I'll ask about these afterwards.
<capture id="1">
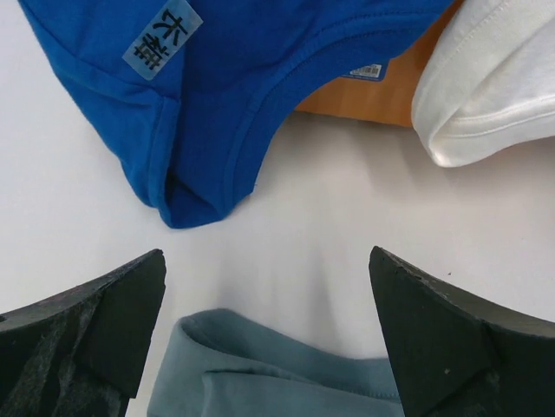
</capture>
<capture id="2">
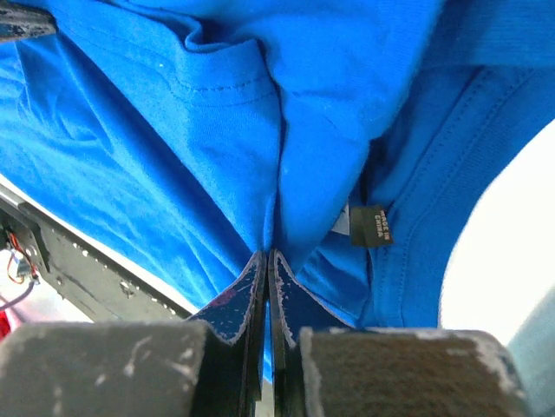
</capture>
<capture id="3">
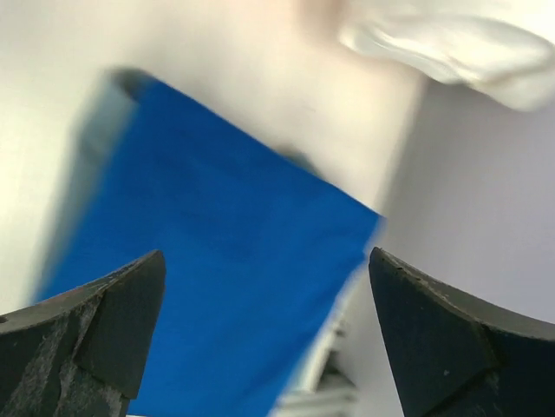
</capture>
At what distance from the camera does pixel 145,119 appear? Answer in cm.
25 cm
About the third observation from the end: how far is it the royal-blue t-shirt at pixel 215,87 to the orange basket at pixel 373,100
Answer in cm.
12 cm
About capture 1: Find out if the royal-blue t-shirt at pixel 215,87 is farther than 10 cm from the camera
Yes
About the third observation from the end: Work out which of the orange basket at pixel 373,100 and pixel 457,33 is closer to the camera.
Pixel 457,33
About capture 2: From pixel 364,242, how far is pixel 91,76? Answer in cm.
15 cm
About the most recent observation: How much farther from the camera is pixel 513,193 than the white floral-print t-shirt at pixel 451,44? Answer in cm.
10 cm
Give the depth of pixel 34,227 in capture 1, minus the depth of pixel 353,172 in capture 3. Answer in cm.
-13 cm
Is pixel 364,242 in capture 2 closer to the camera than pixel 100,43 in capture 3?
Yes
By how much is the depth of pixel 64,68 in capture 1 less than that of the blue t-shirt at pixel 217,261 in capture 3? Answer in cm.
14 cm
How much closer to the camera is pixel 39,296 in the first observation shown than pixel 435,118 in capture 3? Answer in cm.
19 cm
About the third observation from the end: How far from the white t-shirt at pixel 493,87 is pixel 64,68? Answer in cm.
21 cm
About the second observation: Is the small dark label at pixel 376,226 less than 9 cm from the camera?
No
